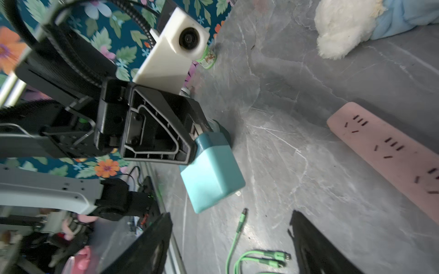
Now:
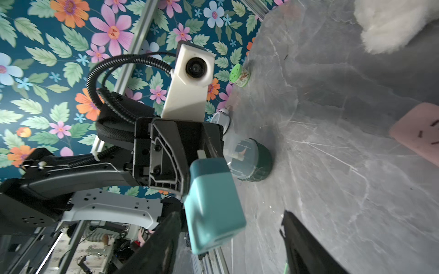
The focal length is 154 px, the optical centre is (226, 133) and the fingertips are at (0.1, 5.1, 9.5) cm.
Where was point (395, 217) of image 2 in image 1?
[322, 188]
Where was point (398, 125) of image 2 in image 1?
[333, 117]
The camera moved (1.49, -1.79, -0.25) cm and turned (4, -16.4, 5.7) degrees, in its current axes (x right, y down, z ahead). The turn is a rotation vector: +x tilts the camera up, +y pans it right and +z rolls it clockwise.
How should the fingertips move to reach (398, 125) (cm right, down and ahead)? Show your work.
Match in image 1: (333, 117)
Lens distortion: small, but non-square pixels can throw off triangulation
Estimated depth ≈ 17.8 cm
Right of the camera = (x - centre x) * depth / focal length = (398 - 226) * 17.8 / 154 = 19.9 cm
Down from the camera = (y - centre y) * depth / focal length = (125 - 133) * 17.8 / 154 = -0.9 cm
From the fingertips = (right, down, depth) - fingertips = (19.9, -0.9, 17.8) - (0.1, 5.1, 9.5) = (19.8, -6.0, 8.3) cm
Between the fingers? no
